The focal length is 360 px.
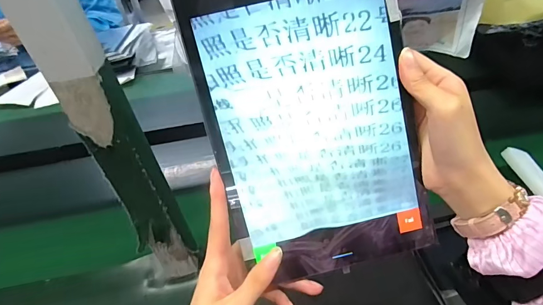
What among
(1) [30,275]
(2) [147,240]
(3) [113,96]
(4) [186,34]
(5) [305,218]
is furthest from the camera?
(1) [30,275]

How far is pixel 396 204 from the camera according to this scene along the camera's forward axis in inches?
11.94

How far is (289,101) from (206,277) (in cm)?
15.4

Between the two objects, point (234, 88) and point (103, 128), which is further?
point (103, 128)

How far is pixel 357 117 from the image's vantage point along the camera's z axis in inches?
11.26

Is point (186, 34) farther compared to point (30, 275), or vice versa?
point (30, 275)

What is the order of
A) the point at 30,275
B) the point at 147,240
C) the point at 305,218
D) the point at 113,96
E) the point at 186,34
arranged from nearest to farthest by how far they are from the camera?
the point at 186,34 → the point at 305,218 → the point at 113,96 → the point at 147,240 → the point at 30,275

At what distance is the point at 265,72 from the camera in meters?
0.278

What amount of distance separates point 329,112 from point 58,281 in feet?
1.688

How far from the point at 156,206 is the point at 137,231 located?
44 millimetres

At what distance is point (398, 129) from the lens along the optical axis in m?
0.288

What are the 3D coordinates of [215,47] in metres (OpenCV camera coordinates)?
(-0.042, -0.081, 0.274)

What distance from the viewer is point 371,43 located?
0.272 meters

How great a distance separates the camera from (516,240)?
0.800ft

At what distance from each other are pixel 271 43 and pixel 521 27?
0.947m

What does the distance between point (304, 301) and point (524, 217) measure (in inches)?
10.95

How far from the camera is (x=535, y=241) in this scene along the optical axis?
23.3 centimetres

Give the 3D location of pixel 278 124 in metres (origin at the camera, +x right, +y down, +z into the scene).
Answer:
(0.006, -0.023, 0.288)

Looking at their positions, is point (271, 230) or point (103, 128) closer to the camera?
point (271, 230)

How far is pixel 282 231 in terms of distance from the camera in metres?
0.308

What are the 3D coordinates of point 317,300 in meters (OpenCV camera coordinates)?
(0.058, 0.183, 0.445)

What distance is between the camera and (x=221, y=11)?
26.8 cm

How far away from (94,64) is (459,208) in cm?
33.2
